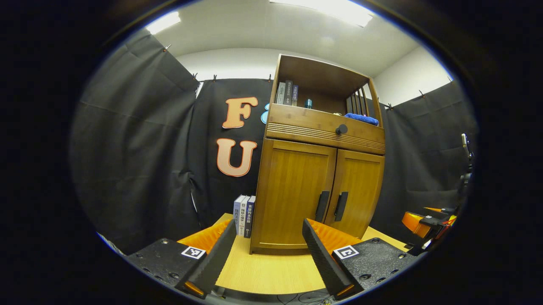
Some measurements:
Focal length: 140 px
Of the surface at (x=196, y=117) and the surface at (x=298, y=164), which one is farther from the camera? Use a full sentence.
For the surface at (x=298, y=164) versus the surface at (x=196, y=117), the deeper object is the surface at (x=196, y=117).

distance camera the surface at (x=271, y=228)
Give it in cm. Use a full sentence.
The range from the camera to the surface at (x=271, y=228) is 45.6 centimeters.

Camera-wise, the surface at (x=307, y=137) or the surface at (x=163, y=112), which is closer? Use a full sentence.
Looking at the surface at (x=307, y=137) and the surface at (x=163, y=112), the camera sits closer to the surface at (x=307, y=137).

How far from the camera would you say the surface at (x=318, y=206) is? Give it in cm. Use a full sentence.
The surface at (x=318, y=206) is at a depth of 42.8 centimeters.

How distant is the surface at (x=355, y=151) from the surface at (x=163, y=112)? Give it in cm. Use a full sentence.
Going straight from the surface at (x=163, y=112) to the surface at (x=355, y=151) covers 111.2 centimeters.

